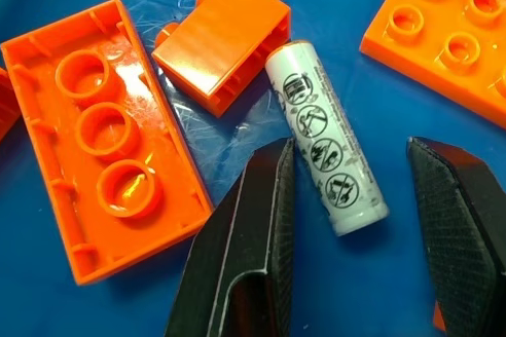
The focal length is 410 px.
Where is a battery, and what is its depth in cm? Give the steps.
Pixel: (327, 137)
Endpoints: (285, 44), (364, 226)
Size in pixels = sqrt((364 - 285)**2 + (226 - 44)**2) = 198 px
Real size ~ 4.7 cm
Depth = focal length * real size / size in pixels = 410 * 4.7 / 198 = 9.7 cm
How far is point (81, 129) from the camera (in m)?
0.089
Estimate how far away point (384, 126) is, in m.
0.106
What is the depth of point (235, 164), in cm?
10.2
